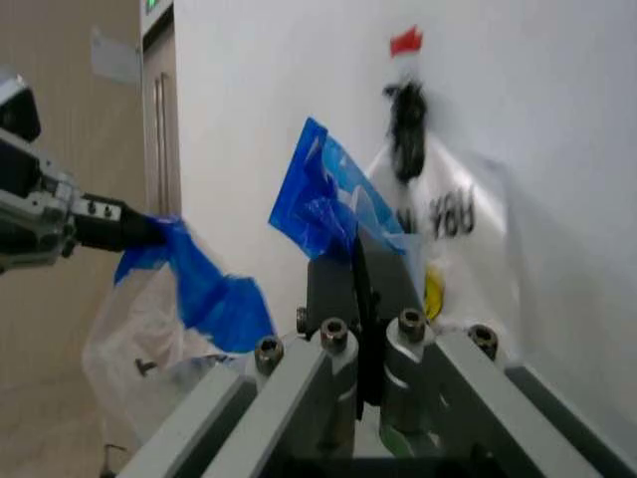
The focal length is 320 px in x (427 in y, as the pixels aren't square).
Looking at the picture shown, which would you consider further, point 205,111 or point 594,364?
point 205,111

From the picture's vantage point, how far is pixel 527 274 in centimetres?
45.2

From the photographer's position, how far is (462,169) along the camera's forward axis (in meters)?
0.451

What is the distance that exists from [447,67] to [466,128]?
0.274ft

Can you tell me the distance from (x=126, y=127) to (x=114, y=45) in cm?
34.5

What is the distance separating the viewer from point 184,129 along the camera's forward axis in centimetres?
102.8

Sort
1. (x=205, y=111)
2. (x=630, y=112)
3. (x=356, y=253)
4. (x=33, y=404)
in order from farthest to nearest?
1. (x=33, y=404)
2. (x=205, y=111)
3. (x=630, y=112)
4. (x=356, y=253)

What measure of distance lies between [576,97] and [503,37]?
11.7cm

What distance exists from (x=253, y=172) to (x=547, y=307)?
0.643 m

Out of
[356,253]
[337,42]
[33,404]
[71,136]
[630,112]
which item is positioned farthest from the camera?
[71,136]

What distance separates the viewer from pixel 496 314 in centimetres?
41.1

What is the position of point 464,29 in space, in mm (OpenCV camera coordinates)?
(233, -246, 500)

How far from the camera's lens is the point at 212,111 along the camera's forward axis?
3.061 feet

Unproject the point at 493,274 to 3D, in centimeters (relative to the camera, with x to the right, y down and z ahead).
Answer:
(22.8, 3.3, 41.1)

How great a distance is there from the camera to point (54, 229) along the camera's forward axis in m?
0.223

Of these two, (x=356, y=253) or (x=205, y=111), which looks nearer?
(x=356, y=253)

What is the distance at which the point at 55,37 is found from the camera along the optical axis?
1613 millimetres

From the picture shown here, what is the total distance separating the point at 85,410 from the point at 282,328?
0.975 m

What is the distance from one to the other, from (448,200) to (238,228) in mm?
563

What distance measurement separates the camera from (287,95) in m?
0.744

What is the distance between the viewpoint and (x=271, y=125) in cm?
78.0

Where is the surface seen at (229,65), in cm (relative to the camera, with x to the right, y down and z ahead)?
(-23.1, -35.5, 87.5)

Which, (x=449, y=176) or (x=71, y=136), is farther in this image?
(x=71, y=136)
